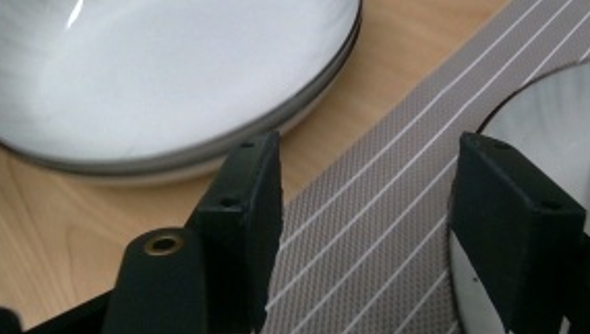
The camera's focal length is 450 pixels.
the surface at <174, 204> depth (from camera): 19.1 centimetres
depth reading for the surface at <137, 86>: 22.2 centimetres
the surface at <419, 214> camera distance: 17.3 centimetres
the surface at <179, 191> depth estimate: 19.4 centimetres
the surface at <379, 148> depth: 19.4 centimetres
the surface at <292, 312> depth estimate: 15.8 centimetres
